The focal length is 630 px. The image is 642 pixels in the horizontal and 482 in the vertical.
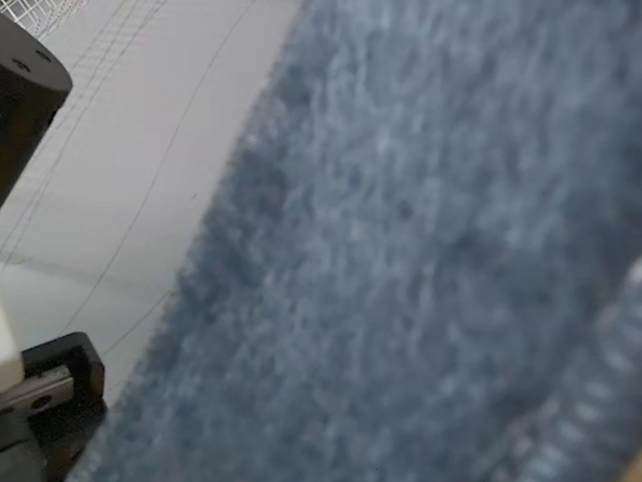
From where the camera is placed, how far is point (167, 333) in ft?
0.24

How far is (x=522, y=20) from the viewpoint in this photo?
5.3cm

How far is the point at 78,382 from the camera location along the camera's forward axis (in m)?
0.16

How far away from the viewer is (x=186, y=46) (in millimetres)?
683

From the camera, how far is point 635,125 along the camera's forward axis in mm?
49

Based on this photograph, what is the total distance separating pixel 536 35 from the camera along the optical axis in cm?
5.2
